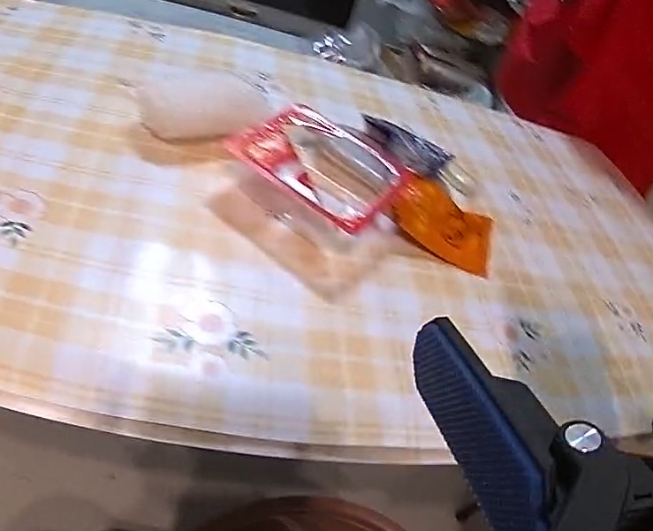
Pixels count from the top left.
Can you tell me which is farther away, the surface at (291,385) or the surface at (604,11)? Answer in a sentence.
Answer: The farther one is the surface at (604,11).
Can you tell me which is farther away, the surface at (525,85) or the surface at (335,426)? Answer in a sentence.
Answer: The farther one is the surface at (525,85).
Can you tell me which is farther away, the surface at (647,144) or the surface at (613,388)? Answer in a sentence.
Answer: The farther one is the surface at (647,144).
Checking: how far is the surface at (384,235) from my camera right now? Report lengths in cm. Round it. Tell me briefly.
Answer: Close to 51 centimeters.
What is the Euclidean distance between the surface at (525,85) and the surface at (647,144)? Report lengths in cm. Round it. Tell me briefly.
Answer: About 33 centimeters apart.
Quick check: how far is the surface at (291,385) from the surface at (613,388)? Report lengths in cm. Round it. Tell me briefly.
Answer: Straight line: 33 centimeters.
